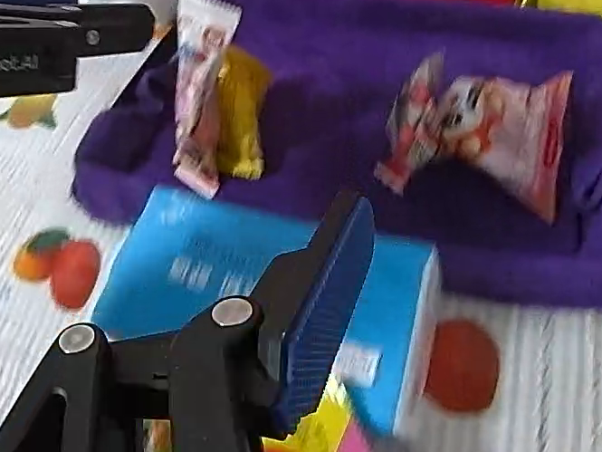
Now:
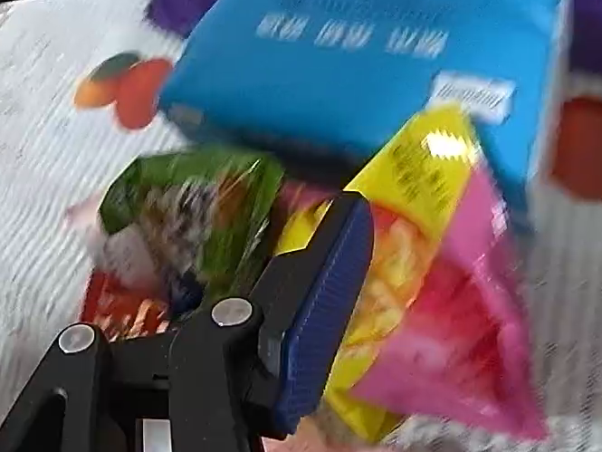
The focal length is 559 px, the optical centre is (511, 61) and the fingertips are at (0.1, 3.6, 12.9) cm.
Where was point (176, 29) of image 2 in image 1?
[100, 216]
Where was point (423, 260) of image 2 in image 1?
out of view
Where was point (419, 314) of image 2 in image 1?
out of view
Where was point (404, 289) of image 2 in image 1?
out of view
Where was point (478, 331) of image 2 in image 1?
out of view
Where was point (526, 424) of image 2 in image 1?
out of view
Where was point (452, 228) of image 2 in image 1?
out of view
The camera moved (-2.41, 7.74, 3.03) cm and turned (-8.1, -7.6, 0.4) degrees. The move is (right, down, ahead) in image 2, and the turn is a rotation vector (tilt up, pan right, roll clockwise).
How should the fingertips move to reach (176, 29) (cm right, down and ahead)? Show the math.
Same point in image 1: (100, 216)
Lens distortion: too large to triangulate
Depth ≈ 28.6 cm
Right of the camera ≈ -19.7 cm
Down from the camera ≈ -1.9 cm
Offset = (right, down, depth) - fingertips = (-19.7, -1.9, 28.6) - (0.1, 3.6, 12.9) = (-19.8, -5.5, 15.7) cm
Between the fingers? no
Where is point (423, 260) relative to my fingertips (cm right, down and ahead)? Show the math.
Same point in image 1: out of view, so can't triangulate
Depth ≈ 15.0 cm
Right of the camera ≈ -2.5 cm
Down from the camera ≈ 5.6 cm
Offset = (right, down, depth) - fingertips = (-2.5, 5.6, 15.0) - (0.1, 3.6, 12.9) = (-2.6, 2.0, 2.1) cm
Between the fingers? no
